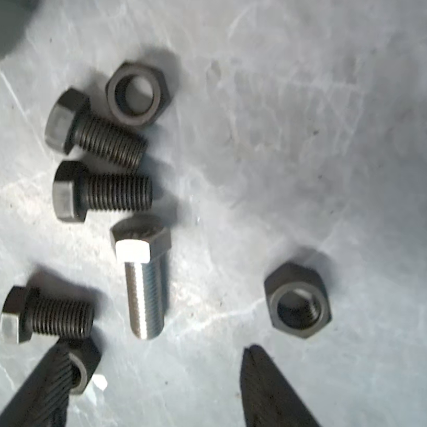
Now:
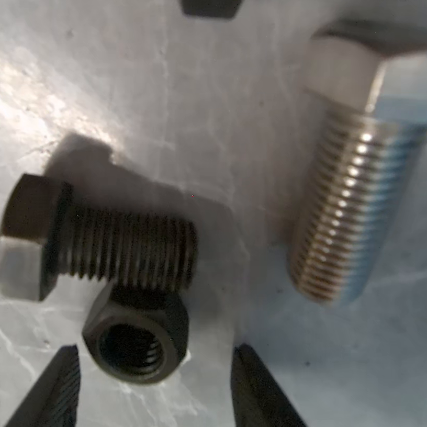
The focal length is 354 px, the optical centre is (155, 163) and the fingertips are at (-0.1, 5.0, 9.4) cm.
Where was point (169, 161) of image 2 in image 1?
[80, 275]
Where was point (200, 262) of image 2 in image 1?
[101, 324]
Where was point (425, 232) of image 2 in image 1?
[197, 302]
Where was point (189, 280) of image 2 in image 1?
[85, 331]
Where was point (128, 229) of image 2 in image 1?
[58, 308]
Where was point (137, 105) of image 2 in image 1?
[63, 251]
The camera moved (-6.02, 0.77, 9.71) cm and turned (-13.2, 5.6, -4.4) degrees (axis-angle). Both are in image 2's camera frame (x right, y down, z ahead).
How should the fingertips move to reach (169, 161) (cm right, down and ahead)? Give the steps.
Same point in image 1: (80, 275)
Lens distortion: small
With the camera's turn undone = (80, 275) rotated by (13.2, -5.6, 4.4) degrees = (42, 185)
Shift in x = 42 − 169 = -127 px
Pixels from centre = 42 − 155 = -113 px
Depth = (focal length × move right − pixels from centre × move ahead) ÷ shift = (354 × (-6.02) − (-113) × 9.71) ÷ (-127) = (-2131.08 − (-1097.23)) ÷ (-127) = -1033.85 ÷ (-127) = 8.1 cm
Right of the camera = (x − centre x) × depth ÷ focal length = (169 − 155) × 8.1 ÷ 354 = 0.3 cm
Down from the camera = (y − centre y) × depth ÷ focal length = (161 − 163) × 8.1 ÷ 354 = 0.0 cm
Offset = (right, down, depth) − fingertips = (0.3, 0.0, 8.1) − (-0.1, 5.0, 9.4) = (0.4, -5.0, -1.3) cm
Between the fingers? no
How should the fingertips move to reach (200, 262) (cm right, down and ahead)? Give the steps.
Same point in image 1: (101, 324)
Lens distortion: small
With the camera's turn undone = (101, 324) rotated by (13.2, -5.6, 4.4) degrees = (61, 230)
Shift in x = 61 − 200 = -139 px
Pixels from centre = 61 − 155 = -94 px
Depth = (focal length × move right − pixels from centre × move ahead) ÷ shift = (354 × (-6.02) − (-94) × 9.71) ÷ (-139) = (-2131.08 − (-912.74)) ÷ (-139) = -1218.34 ÷ (-139) = 8.8 cm
Right of the camera ≈ 1.1 cm
Down from the camera ≈ 2.3 cm
Offset = (right, down, depth) − fingertips = (1.1, 2.3, 8.8) − (-0.1, 5.0, 9.4) = (1.2, -2.7, -0.6) cm
Between the fingers? no
